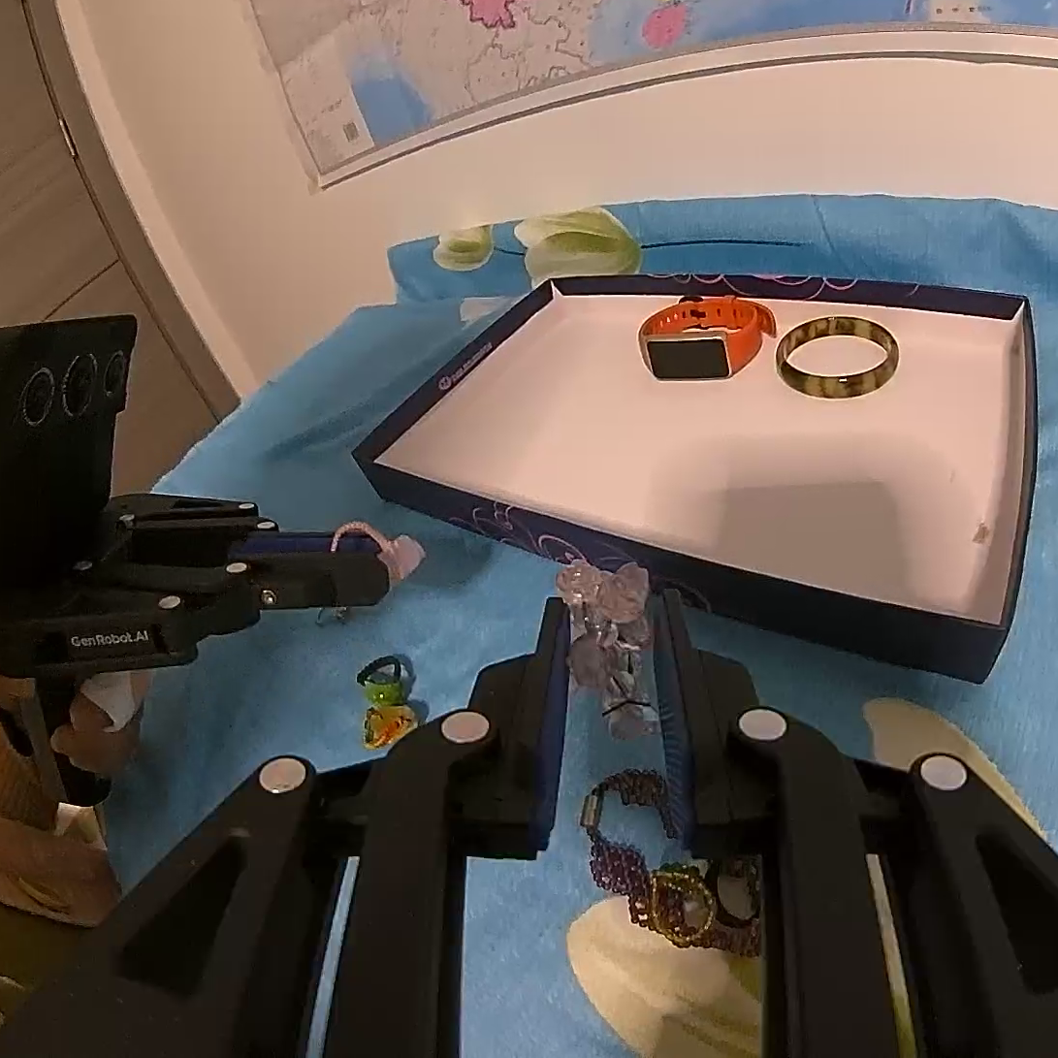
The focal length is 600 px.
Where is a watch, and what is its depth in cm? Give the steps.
Position in the image: (698, 337)
Endpoints: (639, 338), (761, 338)
Size in the image = 761 - 639 = 122 px
True size ≈ 6.2 cm
Depth = focal length · true size / size in the image = 600 · 6.2 / 122 = 30.5 cm
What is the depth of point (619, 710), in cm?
13.6
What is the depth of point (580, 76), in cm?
37.0
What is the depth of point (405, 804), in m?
0.063
